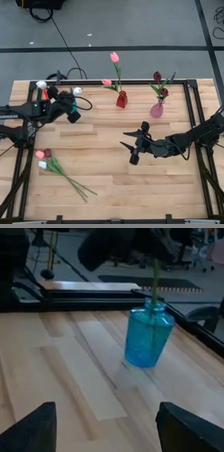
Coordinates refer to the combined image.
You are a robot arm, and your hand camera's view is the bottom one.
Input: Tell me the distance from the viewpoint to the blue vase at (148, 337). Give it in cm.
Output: 43 cm.
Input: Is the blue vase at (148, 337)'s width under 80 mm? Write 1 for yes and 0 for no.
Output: 1
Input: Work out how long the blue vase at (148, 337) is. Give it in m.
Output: 0.10 m.
